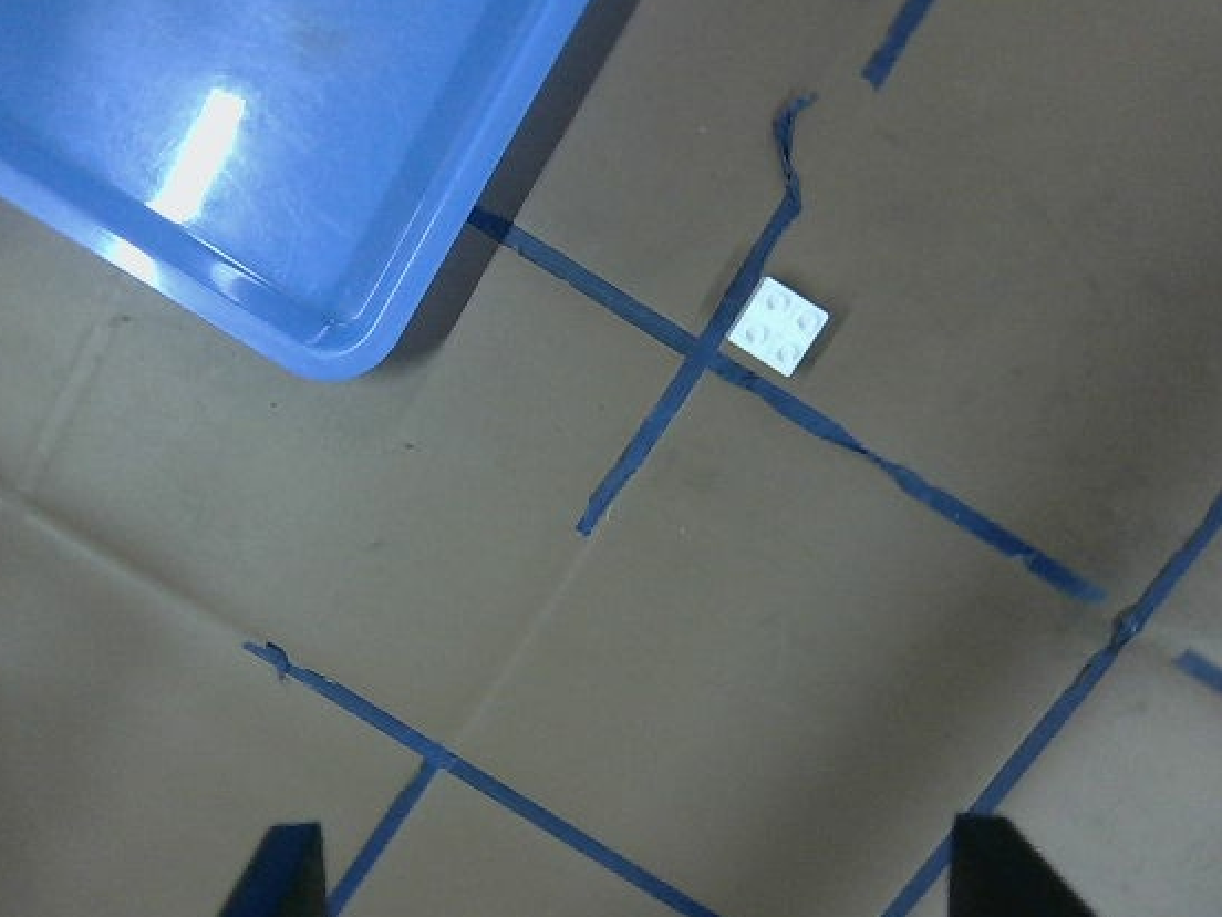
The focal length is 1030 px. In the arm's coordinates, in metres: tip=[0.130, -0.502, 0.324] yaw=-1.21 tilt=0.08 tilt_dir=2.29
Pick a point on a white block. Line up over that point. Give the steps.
White block: at (780, 326)
Where the gripper would land: (632, 496)
Error right in the picture: about 0.066 m
Error up in the picture: about 0.078 m
Picture right, in the arm's axes = (cos(yaw), sin(yaw)) = (cos(-1.21), sin(-1.21)) = (0.353, -0.936)
Picture up, in the arm's axes = (-sin(yaw), cos(yaw)) = (0.936, 0.353)
Move = error right * picture right + error up * picture up = 0.066 * (0.353, -0.936) + 0.078 * (0.936, 0.353) = (0.096, -0.034) m
Goal = tip + move = (0.130, -0.502) + (0.096, -0.034) = (0.226, -0.536) m
Length of the move = sqrt(0.096^2 + (-0.034)^2) = 0.102 m
Already lined up (within 0.02 m)? 0.102 >= 0.02, so no
